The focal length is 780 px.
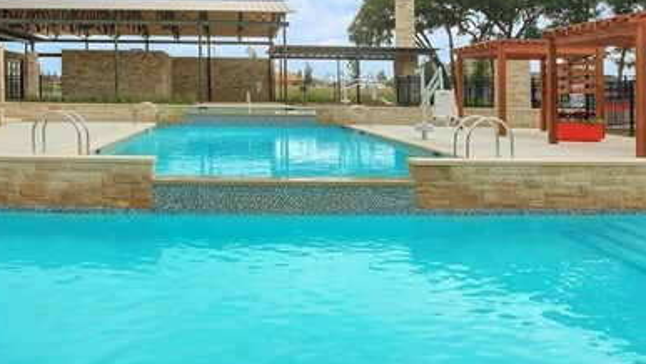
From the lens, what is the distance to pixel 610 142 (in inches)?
668

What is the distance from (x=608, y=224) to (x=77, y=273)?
20.5ft

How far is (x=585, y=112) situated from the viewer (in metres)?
20.9

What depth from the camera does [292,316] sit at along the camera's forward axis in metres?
5.88

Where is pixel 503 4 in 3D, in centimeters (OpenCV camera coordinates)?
(1039, -1026, 4509)

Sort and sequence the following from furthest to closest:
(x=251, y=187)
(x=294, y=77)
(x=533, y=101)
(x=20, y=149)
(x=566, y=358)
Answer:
1. (x=294, y=77)
2. (x=533, y=101)
3. (x=20, y=149)
4. (x=251, y=187)
5. (x=566, y=358)

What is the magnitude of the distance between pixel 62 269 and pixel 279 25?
2412cm

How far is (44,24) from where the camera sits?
30.2m

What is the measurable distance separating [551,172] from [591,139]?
297 inches

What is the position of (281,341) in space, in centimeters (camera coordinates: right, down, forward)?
(-28, 108, 535)

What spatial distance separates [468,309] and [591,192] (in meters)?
4.78

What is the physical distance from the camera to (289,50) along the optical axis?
106ft

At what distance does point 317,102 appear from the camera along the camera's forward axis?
33641mm

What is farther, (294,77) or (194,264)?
(294,77)

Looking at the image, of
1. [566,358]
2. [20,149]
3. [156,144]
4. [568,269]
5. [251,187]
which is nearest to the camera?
[566,358]

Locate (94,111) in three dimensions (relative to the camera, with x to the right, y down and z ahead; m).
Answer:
(-7.74, -2.40, 26.22)

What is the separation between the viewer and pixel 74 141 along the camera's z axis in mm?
15244

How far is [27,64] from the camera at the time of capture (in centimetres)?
3496

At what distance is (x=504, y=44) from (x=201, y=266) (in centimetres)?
1362

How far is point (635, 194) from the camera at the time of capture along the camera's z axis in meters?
10.2

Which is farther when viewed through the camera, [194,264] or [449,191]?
[449,191]

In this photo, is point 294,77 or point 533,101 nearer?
point 533,101

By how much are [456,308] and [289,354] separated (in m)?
1.63
